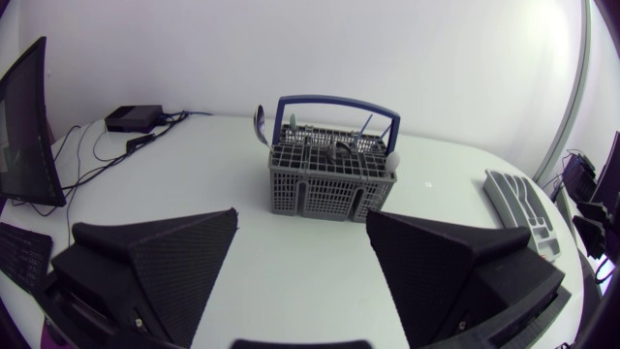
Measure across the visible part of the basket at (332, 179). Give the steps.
Actual size ≈ 22.2 cm
Edges: (270, 152), (396, 164)
Apparent size = sqrt((396 - 270)^2 + (164 - 152)^2) = 127 px
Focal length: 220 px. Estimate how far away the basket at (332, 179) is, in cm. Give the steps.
Distance from the camera = focal length * actual size / apparent size = 220 * 22.2 / 127 = 38.5 cm
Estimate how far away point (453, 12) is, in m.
0.462
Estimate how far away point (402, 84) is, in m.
0.645
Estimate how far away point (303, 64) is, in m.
0.629
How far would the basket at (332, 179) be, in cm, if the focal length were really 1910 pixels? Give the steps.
Distance from the camera = focal length * actual size / apparent size = 1910 * 22.2 / 127 = 333.9 cm
